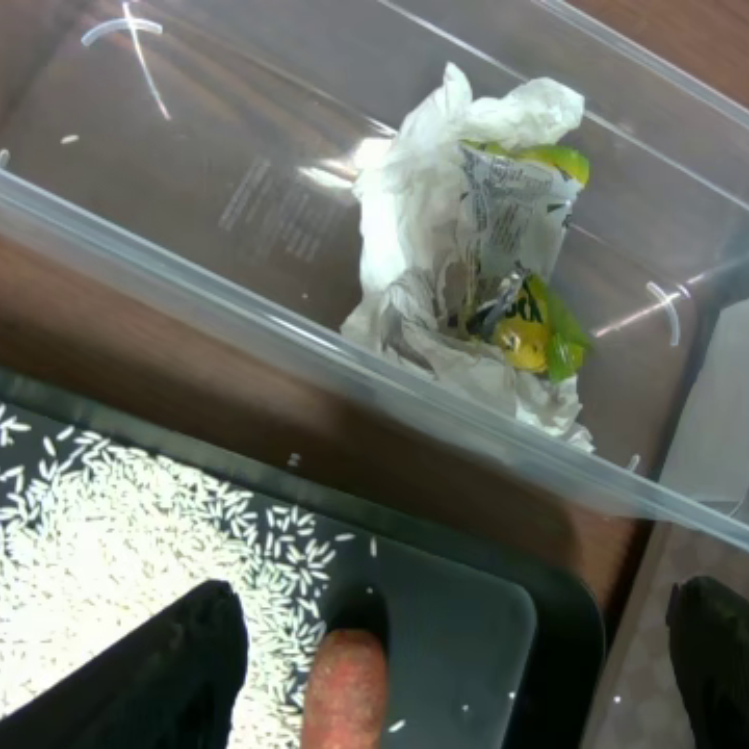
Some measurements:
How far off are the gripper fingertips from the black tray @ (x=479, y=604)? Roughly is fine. Estimated at 7 inches.
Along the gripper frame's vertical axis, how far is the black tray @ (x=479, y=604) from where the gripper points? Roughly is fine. It's 5 inches down.
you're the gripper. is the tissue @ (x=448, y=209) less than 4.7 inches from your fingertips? no
